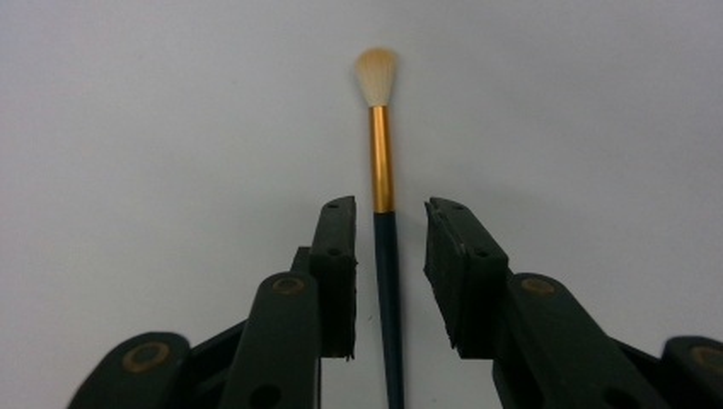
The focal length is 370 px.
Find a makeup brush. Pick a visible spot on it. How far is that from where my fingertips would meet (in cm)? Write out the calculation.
Where the fingertips would meet: pixel (390, 225), depth ≈ 11.2 cm
Makeup brush: pixel (375, 62), depth ≈ 11.6 cm
Forward = object depth - fingertip depth = 11.6 - 11.2 = 0.4 cm
Right of the fingertips ≈ -0.4 cm
Down from the fingertips ≈ -5.1 cm
Straight-line distance = √(forward² + right² + down²) = √(0.4² + (-0.4)² + (-5.1)²) = 5.1 cm
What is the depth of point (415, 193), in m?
0.130
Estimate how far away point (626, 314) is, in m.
0.134
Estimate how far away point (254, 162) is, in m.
0.131
